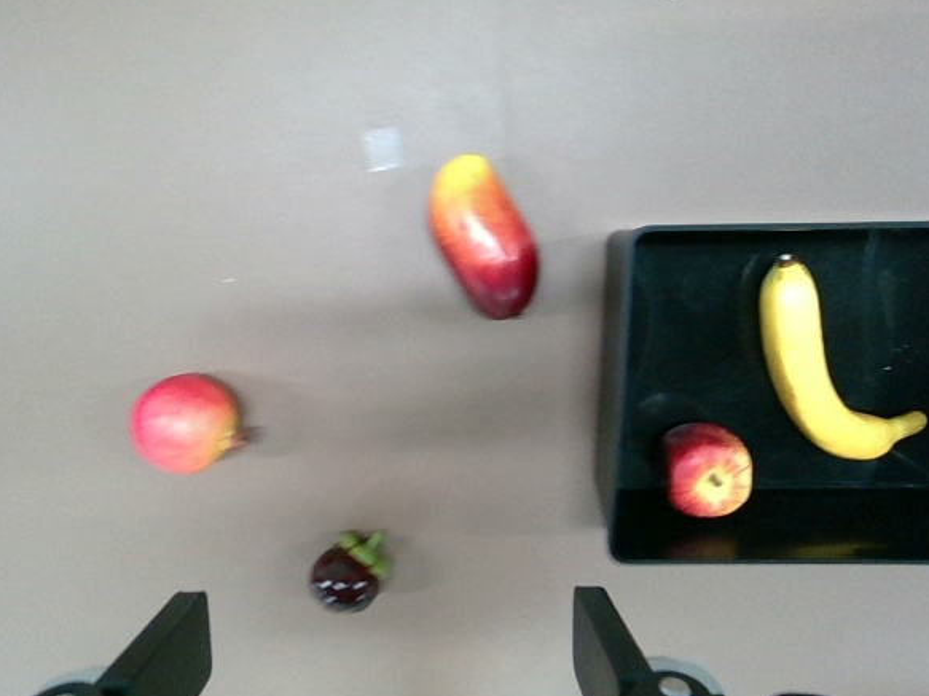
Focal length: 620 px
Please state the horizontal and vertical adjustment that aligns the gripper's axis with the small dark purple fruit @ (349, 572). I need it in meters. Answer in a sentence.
To center the small dark purple fruit @ (349, 572) on the tool axis, the gripper moves 0.061 m to the left and 0.140 m down.
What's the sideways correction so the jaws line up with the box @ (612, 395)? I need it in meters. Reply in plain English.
0.141 m to the right to line up with the box.
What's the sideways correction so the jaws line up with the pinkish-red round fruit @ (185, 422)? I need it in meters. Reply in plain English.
0.180 m to the left to line up with the pinkish-red round fruit @ (185, 422).
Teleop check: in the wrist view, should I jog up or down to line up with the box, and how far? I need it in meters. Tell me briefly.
Looks like 0.018 m up.
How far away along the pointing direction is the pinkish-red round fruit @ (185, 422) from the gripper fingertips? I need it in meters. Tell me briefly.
0.308 m along the approach axis.
